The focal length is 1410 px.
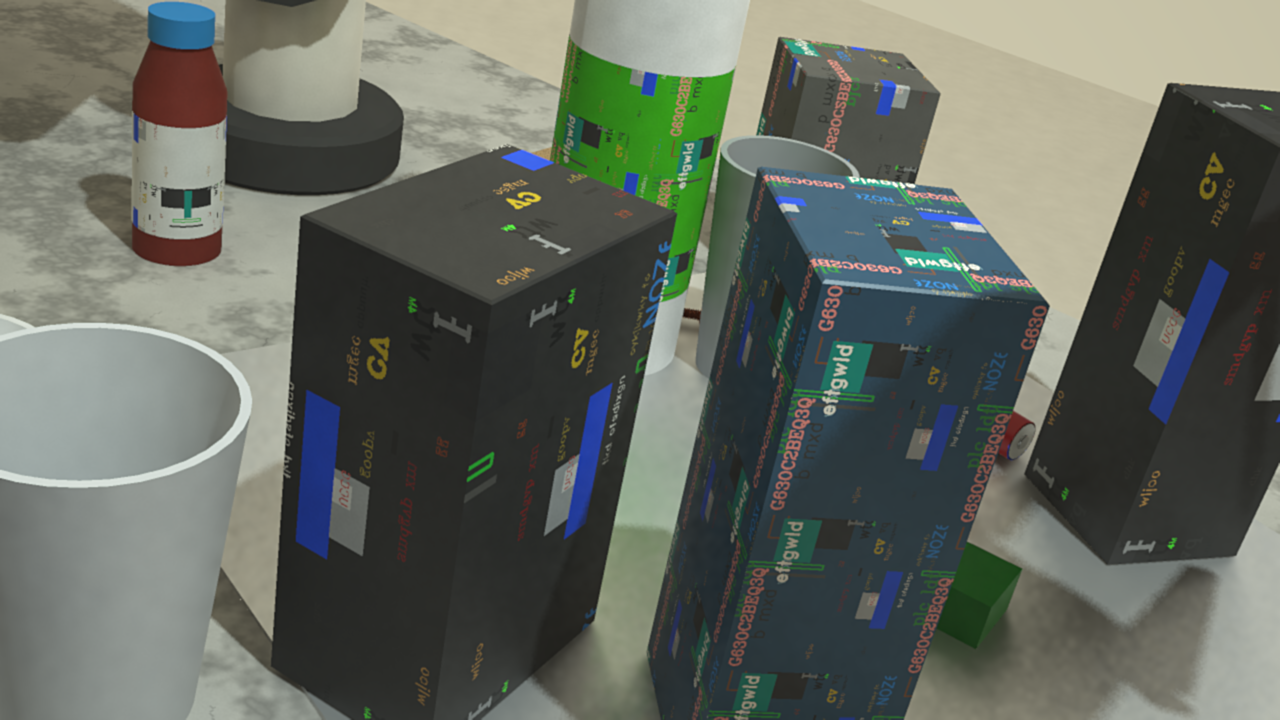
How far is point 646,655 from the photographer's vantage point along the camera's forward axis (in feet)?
1.636

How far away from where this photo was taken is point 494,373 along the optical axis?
14.69 inches

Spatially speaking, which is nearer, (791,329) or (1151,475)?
(791,329)

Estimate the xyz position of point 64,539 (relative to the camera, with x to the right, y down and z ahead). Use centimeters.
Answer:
(-14.8, 4.6, 36.1)

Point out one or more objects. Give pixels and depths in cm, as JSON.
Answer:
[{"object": "bottle", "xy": [178, 139], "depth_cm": 66.2}]

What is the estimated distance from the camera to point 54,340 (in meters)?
0.416

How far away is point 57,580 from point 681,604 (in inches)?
7.44

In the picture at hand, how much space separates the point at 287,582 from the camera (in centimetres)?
44.0

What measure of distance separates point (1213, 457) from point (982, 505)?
3.88 inches

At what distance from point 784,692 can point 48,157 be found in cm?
56.0

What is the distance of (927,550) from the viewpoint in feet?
1.295

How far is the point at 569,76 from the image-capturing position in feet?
2.039

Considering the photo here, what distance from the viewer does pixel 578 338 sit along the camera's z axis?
40.8cm

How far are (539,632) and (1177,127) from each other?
0.322 m

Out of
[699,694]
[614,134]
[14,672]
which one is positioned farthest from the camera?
[614,134]

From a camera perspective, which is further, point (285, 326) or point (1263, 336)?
point (285, 326)

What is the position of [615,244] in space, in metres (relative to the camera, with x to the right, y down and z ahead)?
(-0.007, -0.033, 0.405)

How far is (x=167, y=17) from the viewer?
643 millimetres
